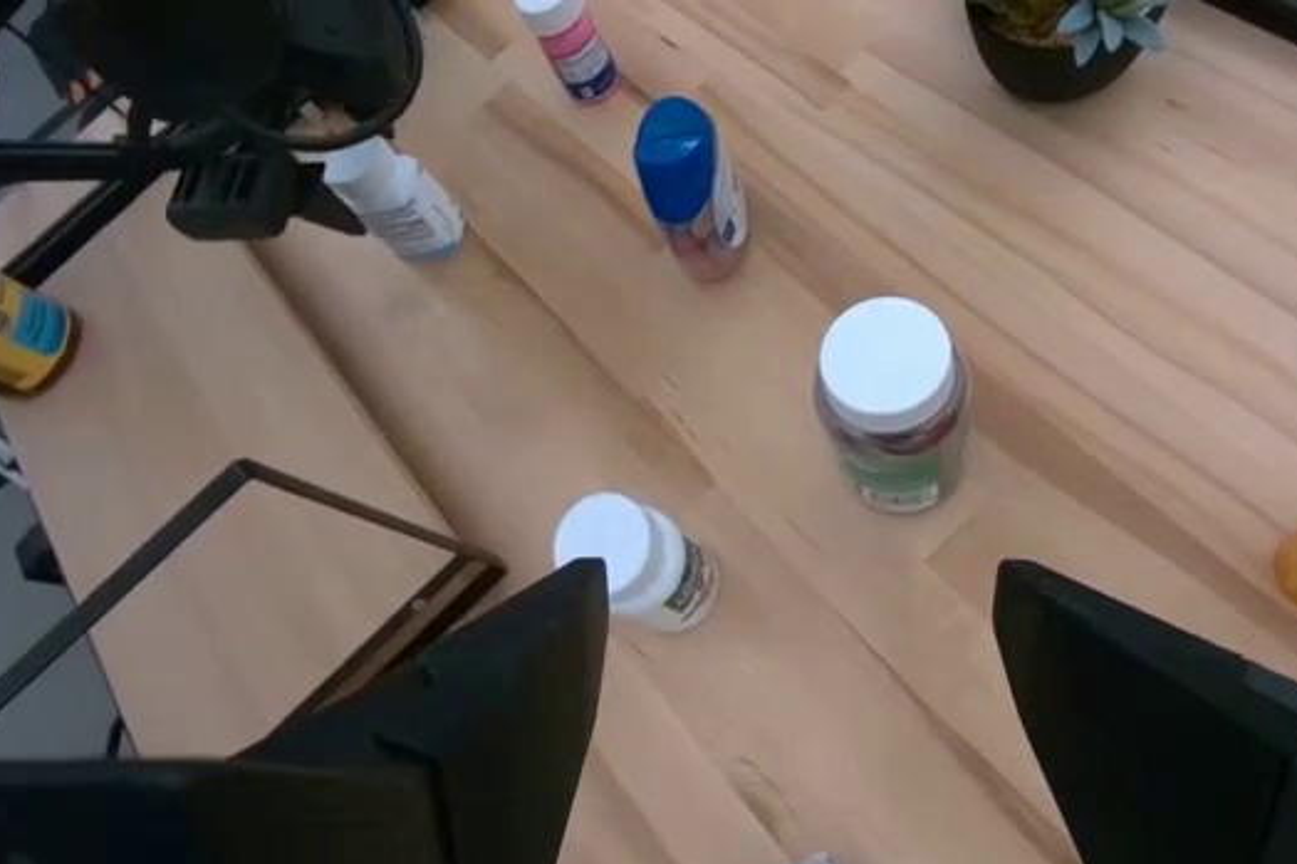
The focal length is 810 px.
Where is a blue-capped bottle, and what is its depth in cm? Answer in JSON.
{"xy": [686, 174], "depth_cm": 39.7}
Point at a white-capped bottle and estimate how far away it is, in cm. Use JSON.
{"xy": [379, 181], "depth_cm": 47.2}
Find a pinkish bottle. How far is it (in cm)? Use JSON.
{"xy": [560, 40], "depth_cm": 49.8}
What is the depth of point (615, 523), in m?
0.33
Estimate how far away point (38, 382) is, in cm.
51.9
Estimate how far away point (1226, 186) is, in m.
0.41
